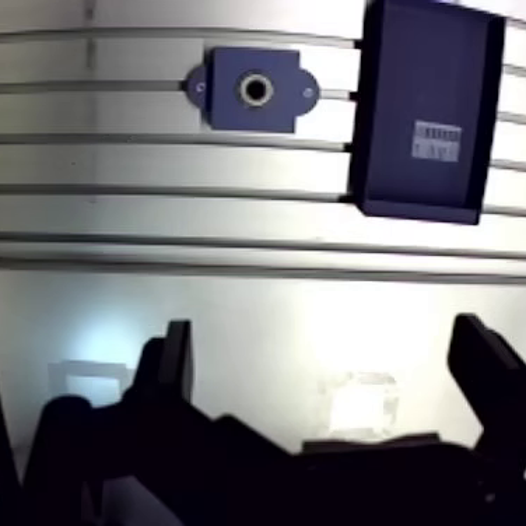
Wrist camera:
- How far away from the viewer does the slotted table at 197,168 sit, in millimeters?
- 496 mm
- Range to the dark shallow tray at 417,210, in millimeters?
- 485 mm
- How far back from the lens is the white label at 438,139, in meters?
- 0.482 m
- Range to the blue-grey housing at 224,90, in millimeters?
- 446 mm
